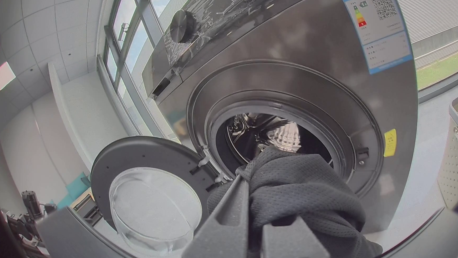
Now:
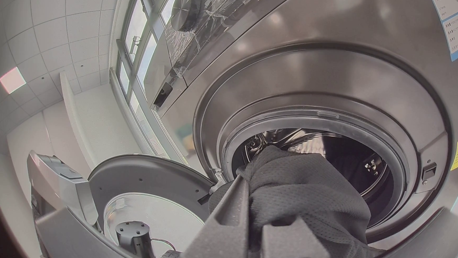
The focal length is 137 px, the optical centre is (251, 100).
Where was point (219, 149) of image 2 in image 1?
[206, 129]
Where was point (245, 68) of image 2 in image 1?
[224, 73]
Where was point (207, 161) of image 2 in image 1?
[197, 140]
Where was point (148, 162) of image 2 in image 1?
[150, 141]
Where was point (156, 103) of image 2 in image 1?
[154, 92]
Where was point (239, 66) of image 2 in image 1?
[220, 71]
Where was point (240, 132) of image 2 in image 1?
[221, 115]
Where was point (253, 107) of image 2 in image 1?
[229, 98]
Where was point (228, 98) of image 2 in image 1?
[212, 91]
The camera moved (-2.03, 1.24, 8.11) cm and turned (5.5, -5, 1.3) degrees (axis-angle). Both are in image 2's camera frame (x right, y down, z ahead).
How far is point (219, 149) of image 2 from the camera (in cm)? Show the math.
In image 1: (206, 129)
Lens distortion: small
Without the rotation = (206, 129) rotated by (-5.5, 5, -1.3) degrees = (219, 143)
Parallax in y = 143 - 149 = -6 px, too small to triangulate
Estimated depth: about 24.6 cm
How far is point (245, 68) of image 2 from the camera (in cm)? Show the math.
In image 1: (224, 73)
Lens distortion: small
Without the rotation = (224, 73) rotated by (-5.5, 5, -1.3) degrees = (236, 87)
Parallax in y = 87 - 68 = 19 px
Pixels from centre = 87 - 100 = -13 px
Depth = (focal length * move down - pixels from centre * move ahead) / parallax = (137 * 1.24 - (-13) * 8.11) / 19 = (169.88 - (-105.43)) / 19 = 275.31 / 19 = 14.5 cm
